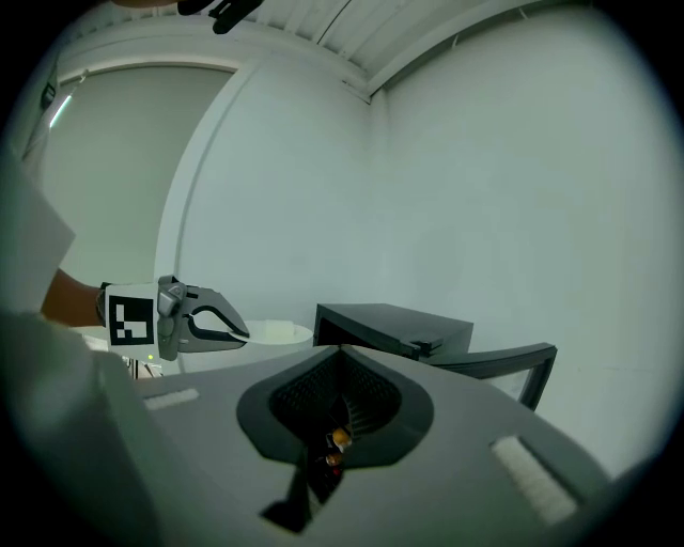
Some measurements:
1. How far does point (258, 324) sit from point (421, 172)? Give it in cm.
I'd say 91.6 cm.
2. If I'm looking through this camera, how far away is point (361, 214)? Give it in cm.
Looks like 95.4 cm.
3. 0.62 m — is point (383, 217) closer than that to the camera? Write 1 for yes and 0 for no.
0
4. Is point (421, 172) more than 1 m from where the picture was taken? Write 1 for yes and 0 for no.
0
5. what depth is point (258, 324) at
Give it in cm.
Close to 28.7 cm.
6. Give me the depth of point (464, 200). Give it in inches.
Maybe 20.8 in.
